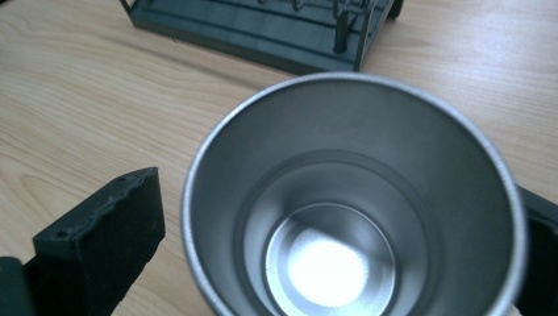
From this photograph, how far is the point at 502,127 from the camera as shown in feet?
0.55

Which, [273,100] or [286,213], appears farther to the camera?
[286,213]

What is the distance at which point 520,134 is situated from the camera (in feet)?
0.54

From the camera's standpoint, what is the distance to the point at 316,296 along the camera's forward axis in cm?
11.3

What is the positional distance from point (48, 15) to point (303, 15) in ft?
1.01

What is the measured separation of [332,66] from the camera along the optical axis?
19.3cm

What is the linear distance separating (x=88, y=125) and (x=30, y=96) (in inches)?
3.22

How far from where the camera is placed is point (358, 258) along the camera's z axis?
0.383 feet

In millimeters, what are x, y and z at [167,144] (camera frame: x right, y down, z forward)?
(-76, -9, 196)

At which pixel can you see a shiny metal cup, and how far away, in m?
(355, 198), 0.116 m

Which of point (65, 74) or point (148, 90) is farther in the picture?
point (65, 74)

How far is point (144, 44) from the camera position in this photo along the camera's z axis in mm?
266

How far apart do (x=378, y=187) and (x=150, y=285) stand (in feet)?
0.40

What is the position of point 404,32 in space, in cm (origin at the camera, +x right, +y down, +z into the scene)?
(10.0, -10.0, 22.6)

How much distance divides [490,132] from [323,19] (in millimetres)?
131

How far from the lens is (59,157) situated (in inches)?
8.03

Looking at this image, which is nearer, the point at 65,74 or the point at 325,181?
the point at 325,181

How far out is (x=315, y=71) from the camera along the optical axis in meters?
0.20
